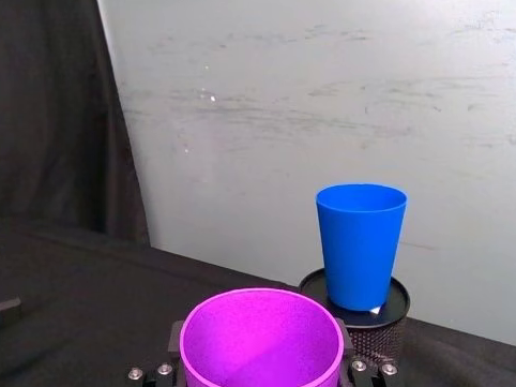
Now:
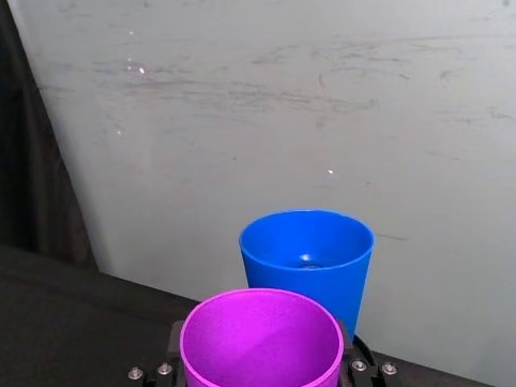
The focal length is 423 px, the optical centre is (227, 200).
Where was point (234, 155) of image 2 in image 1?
[288, 172]
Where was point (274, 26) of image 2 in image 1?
[329, 65]
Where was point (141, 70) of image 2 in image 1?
[212, 98]
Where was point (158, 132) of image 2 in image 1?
[222, 151]
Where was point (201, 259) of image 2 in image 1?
[250, 266]
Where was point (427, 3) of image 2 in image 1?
[456, 51]
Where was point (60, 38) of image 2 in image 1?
[145, 70]
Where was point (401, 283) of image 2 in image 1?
[432, 289]
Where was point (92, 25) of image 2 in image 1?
[174, 60]
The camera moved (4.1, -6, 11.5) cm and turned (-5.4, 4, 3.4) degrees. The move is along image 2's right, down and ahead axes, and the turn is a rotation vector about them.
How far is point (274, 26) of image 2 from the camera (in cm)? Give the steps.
Same point in image 1: (329, 65)
Lens distortion: small
Corrected for the turn = (329, 65) rotated by (5.4, -4, -3.4) degrees = (292, 17)
Disparity in x = 292 - 274 = 18 px
Pixels from centre = 292 - 227 = 65 px
Depth = (focal length * move right - pixels from centre * move ahead) / disparity = (423 * 4.1 - 65 * 11.5) / 18 = (1734.3 - 747.5) / 18 = 986.8 / 18 = 54.8 cm
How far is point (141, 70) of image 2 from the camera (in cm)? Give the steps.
Same point in image 1: (212, 98)
Lens distortion: small
Corrected for the turn = (212, 98) rotated by (5.4, -4, -3.4) degrees = (174, 56)
Disparity in x = 174 - 141 = 33 px
Pixels from centre = 174 - 227 = -53 px
Depth = (focal length * move right - pixels from centre * move ahead) / disparity = (423 * 4.1 - (-53) * 11.5) / 33 = (1734.3 - (-609.5)) / 33 = 2343.8 / 33 = 71.0 cm
